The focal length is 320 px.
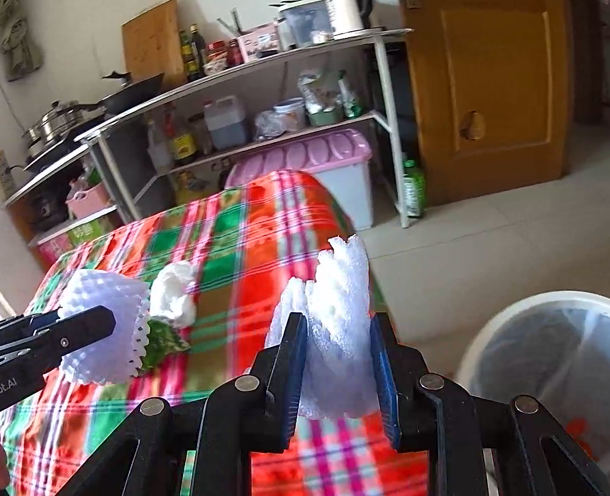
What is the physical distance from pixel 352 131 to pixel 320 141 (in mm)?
147

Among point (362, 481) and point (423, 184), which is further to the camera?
point (423, 184)

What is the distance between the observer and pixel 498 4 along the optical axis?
0.73 meters

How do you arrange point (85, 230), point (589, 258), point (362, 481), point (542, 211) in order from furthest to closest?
point (85, 230) → point (542, 211) → point (589, 258) → point (362, 481)

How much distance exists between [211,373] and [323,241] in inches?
7.30

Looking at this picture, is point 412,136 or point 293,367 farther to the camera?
point 412,136

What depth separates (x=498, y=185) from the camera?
117.7 centimetres

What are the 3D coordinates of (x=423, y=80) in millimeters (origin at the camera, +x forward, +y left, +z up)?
(951, -411, 601)

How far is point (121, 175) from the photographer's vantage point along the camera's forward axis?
1029 mm

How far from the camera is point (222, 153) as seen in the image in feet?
4.17

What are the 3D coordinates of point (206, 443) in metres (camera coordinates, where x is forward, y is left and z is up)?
(0.054, 0.022, -0.040)

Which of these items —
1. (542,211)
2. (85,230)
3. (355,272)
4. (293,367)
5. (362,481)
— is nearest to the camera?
(293,367)

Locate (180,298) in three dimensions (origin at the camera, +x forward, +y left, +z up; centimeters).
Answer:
(29.0, 12.3, -4.9)

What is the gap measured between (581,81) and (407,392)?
288.6 cm

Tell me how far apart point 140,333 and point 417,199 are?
1129 mm

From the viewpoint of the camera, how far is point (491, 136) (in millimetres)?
1056

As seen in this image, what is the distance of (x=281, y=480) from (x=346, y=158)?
1015 mm

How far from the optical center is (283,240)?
368mm

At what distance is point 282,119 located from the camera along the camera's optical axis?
3.896 feet

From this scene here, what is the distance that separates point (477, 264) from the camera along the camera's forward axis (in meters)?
0.94

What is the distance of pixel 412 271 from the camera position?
3.270 ft

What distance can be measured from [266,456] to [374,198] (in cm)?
130.6

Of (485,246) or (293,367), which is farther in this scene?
(485,246)
